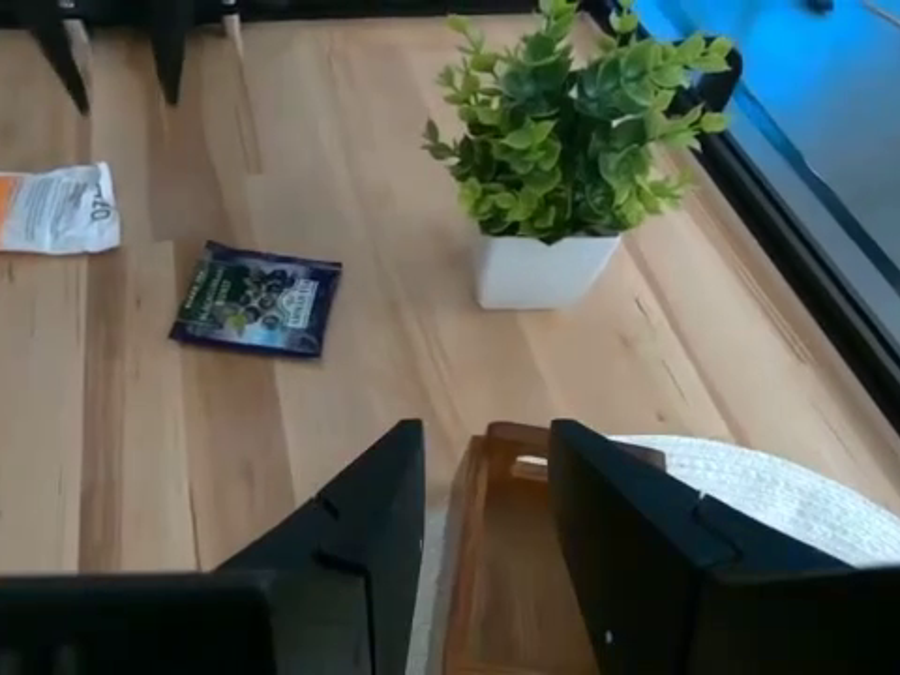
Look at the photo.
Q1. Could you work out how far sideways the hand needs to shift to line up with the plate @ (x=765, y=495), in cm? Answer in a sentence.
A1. In the left-right direction, the plate @ (x=765, y=495) is displaced from the claw by 15.2 cm right.

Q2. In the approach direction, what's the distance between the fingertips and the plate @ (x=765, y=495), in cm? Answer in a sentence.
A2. Along where the gripper points, the separation between its tips and the plate @ (x=765, y=495) is 15.8 cm.

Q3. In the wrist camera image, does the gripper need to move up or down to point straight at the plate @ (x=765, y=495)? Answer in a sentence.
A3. To line up on the plate @ (x=765, y=495), the camera view shows the gripper should go down.

